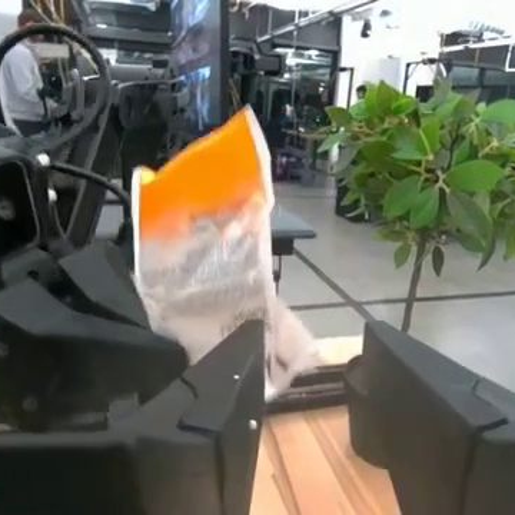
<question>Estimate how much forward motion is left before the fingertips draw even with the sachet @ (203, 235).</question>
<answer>Roughly 1.1 inches</answer>
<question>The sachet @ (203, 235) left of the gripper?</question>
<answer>Yes</answer>
